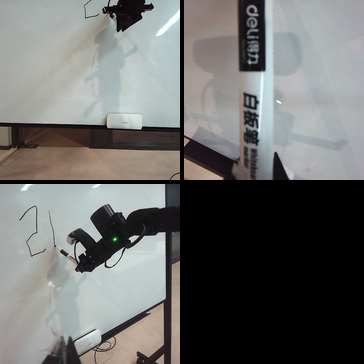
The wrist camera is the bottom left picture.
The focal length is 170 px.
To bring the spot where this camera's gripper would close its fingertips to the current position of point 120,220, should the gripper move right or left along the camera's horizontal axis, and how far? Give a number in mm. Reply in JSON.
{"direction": "right", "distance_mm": 88}

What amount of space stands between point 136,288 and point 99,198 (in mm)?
462

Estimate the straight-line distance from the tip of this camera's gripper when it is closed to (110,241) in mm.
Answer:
373

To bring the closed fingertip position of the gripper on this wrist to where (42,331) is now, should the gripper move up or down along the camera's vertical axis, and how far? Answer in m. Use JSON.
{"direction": "down", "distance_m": 0.169}

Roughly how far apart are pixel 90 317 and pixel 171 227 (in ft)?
1.58

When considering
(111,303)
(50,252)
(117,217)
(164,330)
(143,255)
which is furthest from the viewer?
(164,330)

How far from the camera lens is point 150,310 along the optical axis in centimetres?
98.6

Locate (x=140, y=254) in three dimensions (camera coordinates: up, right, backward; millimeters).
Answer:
(94, 245, -843)

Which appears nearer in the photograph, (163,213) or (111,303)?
(163,213)

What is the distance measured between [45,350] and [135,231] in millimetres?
513

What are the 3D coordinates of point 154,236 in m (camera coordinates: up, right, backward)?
(0.189, 0.326, -0.883)

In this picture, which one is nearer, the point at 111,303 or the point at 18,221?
the point at 18,221

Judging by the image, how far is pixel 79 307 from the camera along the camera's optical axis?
0.68 m

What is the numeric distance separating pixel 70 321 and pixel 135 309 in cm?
38.4

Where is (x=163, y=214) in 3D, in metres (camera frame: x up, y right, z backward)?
(0.128, 0.157, -0.377)

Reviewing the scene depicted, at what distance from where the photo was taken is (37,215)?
0.53 meters

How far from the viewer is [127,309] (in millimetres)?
858

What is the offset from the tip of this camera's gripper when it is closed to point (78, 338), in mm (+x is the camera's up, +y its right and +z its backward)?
(-227, -33, -602)

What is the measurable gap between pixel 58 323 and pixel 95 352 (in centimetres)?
115.6

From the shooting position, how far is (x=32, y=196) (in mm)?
507

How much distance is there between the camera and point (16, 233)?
500 mm

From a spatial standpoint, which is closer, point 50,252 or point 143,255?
point 50,252

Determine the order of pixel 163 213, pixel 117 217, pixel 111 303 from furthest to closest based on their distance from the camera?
pixel 111 303
pixel 117 217
pixel 163 213

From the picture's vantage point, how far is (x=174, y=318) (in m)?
2.00

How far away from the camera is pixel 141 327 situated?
6.251 ft

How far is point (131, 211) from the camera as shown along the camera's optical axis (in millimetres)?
757

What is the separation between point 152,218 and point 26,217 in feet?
1.16
